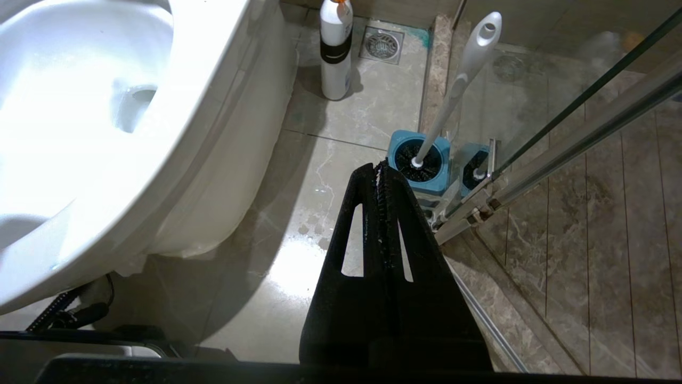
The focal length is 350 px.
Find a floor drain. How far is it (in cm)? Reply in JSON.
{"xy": [384, 44], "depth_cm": 86.3}
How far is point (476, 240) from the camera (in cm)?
68.2
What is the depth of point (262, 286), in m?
0.666
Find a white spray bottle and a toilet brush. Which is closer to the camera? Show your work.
White spray bottle: pixel (334, 48), depth ≈ 64.5 cm
Toilet brush: pixel (459, 79), depth ≈ 36.9 cm
Compare the depths: 36.9 < 64.5
Closer to the camera: toilet brush
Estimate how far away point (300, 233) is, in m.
0.699
